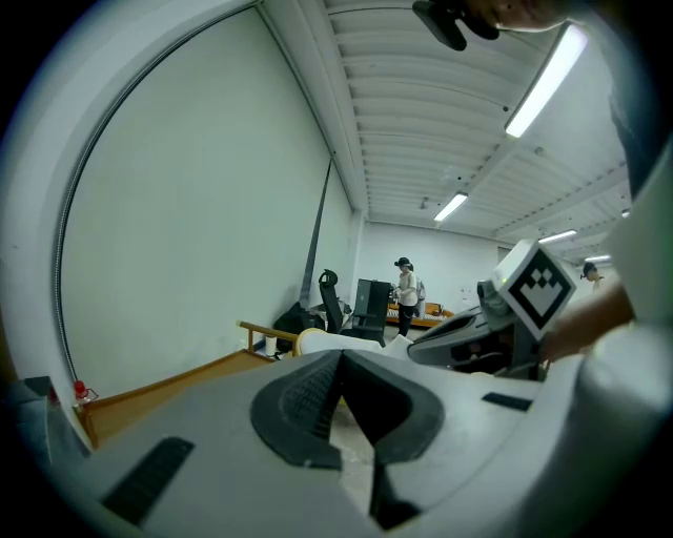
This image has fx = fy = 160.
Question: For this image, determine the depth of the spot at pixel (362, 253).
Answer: 436 centimeters.

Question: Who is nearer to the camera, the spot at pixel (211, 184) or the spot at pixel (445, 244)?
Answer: The spot at pixel (211, 184).

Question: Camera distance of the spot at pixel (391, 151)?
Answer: 199 centimeters.

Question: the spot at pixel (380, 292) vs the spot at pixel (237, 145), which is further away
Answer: The spot at pixel (380, 292).

